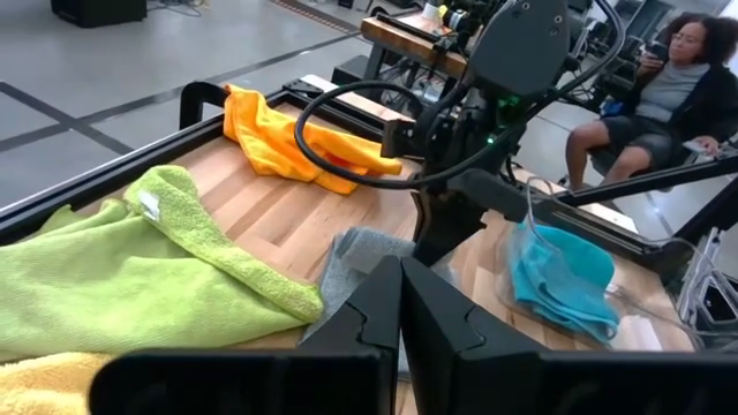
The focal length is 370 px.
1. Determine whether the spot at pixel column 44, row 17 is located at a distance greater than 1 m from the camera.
yes
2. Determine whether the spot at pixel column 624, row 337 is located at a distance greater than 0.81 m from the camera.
no
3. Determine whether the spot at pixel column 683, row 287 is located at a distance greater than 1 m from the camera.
no
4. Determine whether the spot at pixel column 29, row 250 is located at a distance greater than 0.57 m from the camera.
no
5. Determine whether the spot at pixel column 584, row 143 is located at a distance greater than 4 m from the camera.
no
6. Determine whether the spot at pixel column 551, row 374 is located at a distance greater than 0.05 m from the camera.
no
